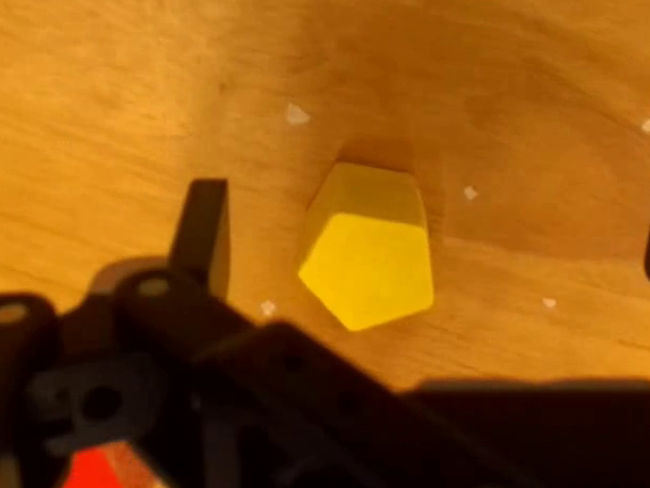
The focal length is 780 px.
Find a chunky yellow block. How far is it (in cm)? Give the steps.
Position in the image: (367, 253)
Opposite edges: (304, 251), (427, 238)
Span in the image = sqrt((427 - 304)^2 + (251 - 238)^2) = 124 px
True span ≈ 3.3 cm
Distance from the camera = focal length * true span / span in the image = 780 * 3.3 / 124 = 20.8 cm
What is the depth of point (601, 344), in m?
0.27
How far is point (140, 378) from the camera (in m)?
0.11
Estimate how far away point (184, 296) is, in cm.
11.1
